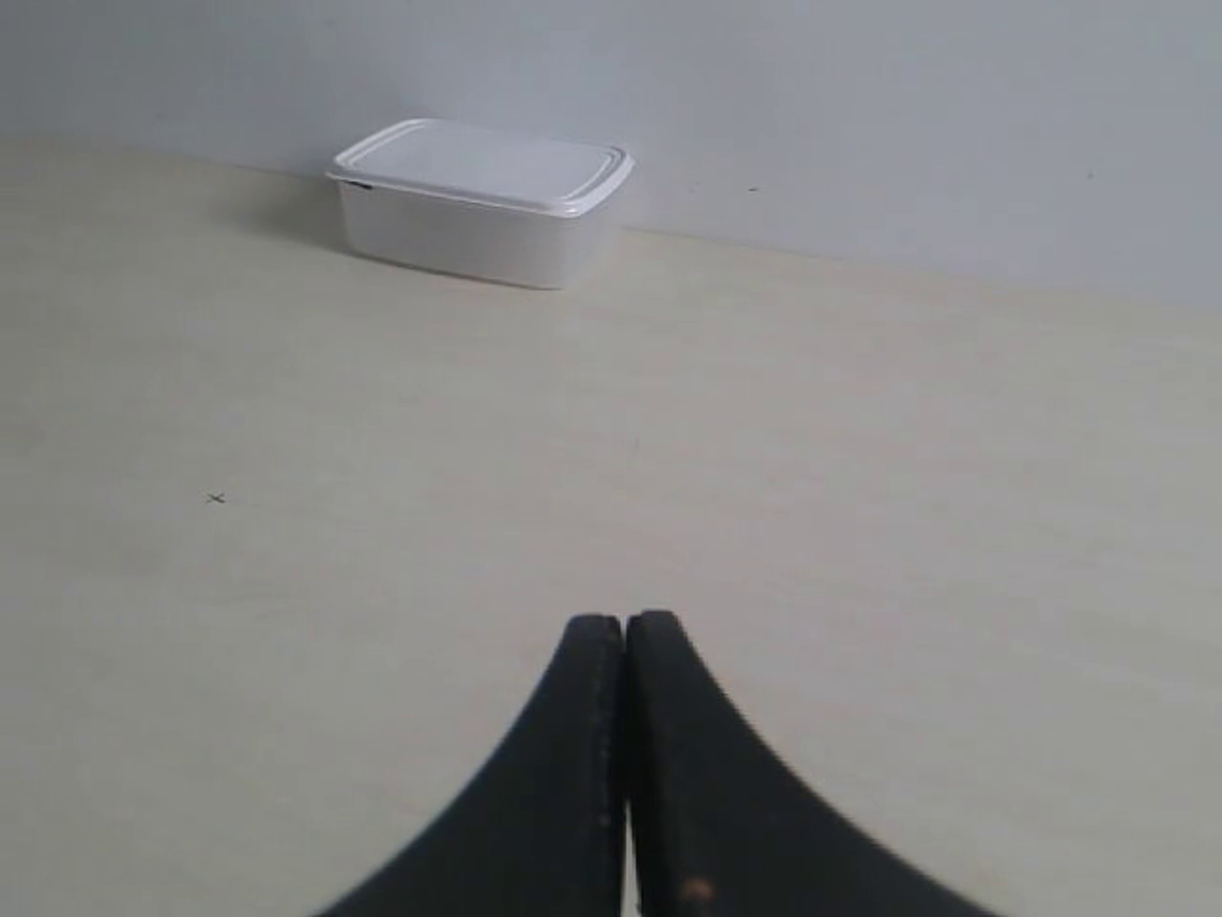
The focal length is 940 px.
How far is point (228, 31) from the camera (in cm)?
73.3
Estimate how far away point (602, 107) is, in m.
0.68
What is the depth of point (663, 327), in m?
0.59
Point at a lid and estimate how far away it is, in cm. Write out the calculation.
Position in the image: (434, 157)
Opposite edges: (354, 145), (617, 186)
Apparent size = √((617 − 354)² + (186 − 145)²) = 266 px
Physical size ≈ 19.1 cm
Depth = focal length × physical size / apparent size = 940 × 19.1 / 266 = 67.5 cm
